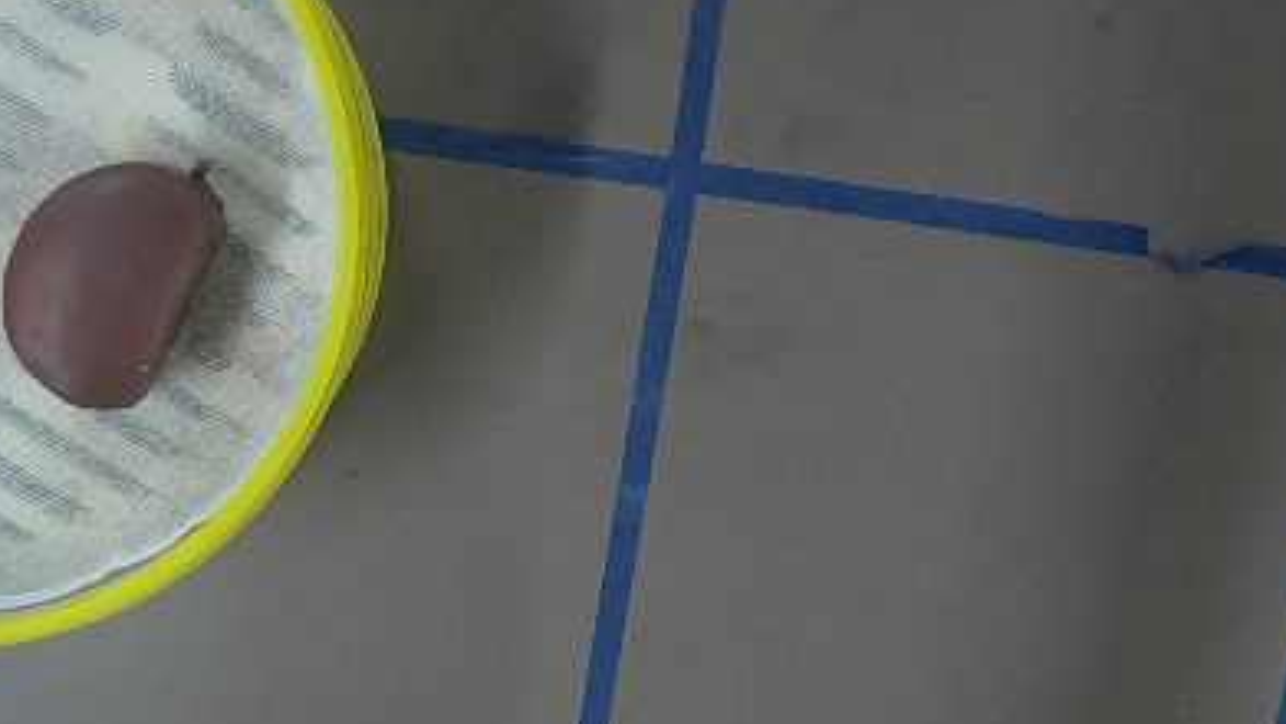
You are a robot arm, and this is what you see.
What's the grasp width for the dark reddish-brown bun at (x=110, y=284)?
0.046 m

